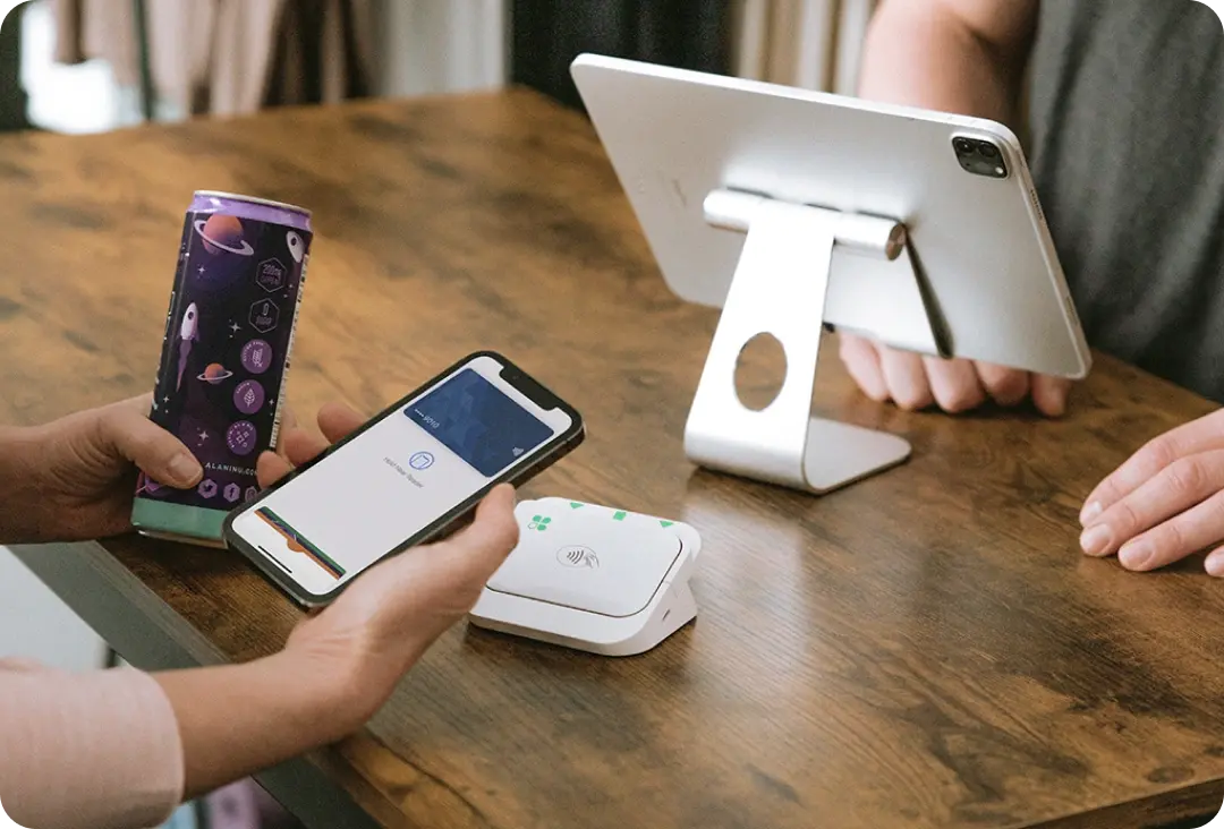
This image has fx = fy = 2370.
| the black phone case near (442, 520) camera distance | 92.3 centimeters |
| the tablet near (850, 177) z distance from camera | 104.4 centimeters |
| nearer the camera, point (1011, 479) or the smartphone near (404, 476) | the smartphone near (404, 476) |
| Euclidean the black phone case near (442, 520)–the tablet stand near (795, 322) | 22.6 centimeters |
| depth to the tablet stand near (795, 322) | 107.2 centimeters |
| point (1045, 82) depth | 134.5 centimeters |
